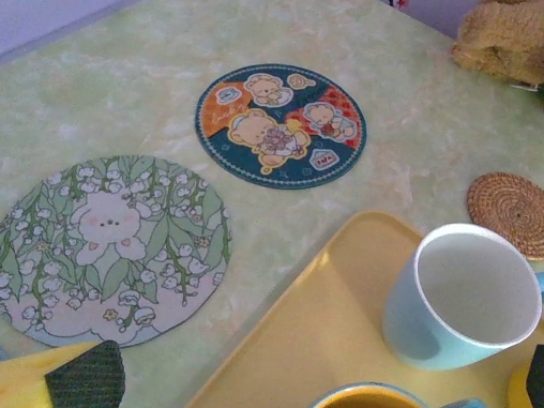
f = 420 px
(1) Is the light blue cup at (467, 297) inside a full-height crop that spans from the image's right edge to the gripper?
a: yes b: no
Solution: a: yes
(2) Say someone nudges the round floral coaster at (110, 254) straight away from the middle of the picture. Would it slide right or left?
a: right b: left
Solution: b: left
